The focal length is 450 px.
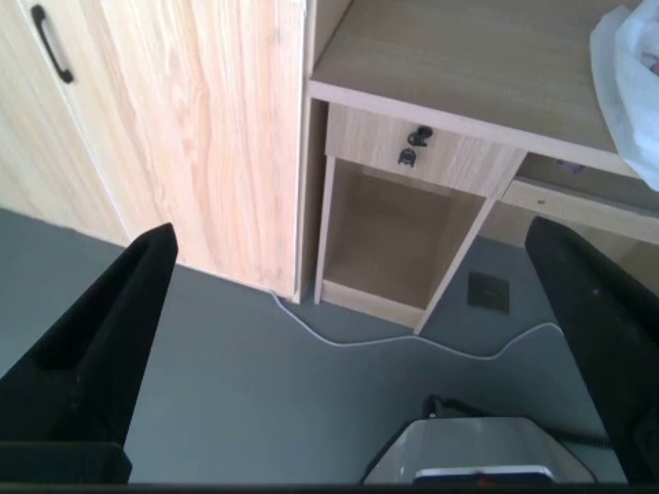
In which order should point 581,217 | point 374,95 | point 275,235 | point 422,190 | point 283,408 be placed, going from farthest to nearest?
point 422,190 > point 283,408 > point 275,235 > point 581,217 > point 374,95

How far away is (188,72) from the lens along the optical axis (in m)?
0.686

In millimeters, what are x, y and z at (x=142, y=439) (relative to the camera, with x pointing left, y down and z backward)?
(427, 439, -989)

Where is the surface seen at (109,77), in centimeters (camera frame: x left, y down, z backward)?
(37.2, -28.5, -74.1)

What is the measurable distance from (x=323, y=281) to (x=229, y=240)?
0.261m

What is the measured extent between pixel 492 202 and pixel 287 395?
654 mm

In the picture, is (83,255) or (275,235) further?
(83,255)

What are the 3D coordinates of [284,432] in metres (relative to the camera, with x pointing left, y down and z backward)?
(0.105, 0.433, -1.030)

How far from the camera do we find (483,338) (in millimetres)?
1210

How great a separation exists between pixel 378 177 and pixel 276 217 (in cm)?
50.5

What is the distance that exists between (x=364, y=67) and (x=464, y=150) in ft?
0.628

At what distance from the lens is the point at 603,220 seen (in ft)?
2.335

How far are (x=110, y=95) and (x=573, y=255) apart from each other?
0.836 metres

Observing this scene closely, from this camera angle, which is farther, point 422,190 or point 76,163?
point 422,190

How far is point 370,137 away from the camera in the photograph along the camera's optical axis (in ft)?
2.314

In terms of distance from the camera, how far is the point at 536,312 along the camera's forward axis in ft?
4.142

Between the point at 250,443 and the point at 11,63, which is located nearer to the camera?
the point at 11,63

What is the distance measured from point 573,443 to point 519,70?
86.6cm

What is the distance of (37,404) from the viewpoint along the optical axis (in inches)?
2.83

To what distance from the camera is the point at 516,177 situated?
70.6 centimetres

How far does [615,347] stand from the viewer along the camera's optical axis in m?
0.098

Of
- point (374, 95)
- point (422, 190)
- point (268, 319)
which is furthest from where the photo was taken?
point (422, 190)

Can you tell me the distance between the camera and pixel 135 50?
68.4 cm
